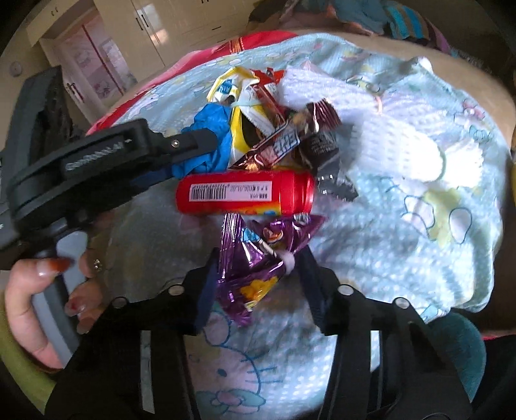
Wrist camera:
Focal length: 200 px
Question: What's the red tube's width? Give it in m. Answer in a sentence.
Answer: The real-world width of the red tube is close to 0.026 m.

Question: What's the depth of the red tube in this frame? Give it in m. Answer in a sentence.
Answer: The distance between the lens and the red tube is 0.118 m.

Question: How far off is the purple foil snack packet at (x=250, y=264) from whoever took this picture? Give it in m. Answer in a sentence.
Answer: Measured from the camera, the purple foil snack packet at (x=250, y=264) is 0.101 m away.

